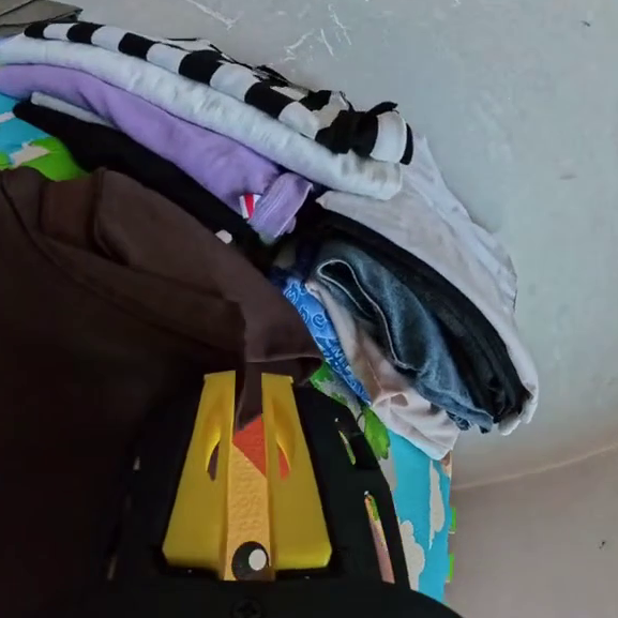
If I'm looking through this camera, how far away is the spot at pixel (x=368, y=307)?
Depth: 250 millimetres.
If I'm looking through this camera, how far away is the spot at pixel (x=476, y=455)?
Depth: 910 millimetres.
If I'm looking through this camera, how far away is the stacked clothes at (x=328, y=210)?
Depth: 247 millimetres.
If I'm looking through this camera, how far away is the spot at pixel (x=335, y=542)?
Depth: 54 millimetres.
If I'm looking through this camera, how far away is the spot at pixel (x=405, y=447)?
Depth: 356 millimetres.
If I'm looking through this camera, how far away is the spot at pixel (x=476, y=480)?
Depth: 1009 millimetres.
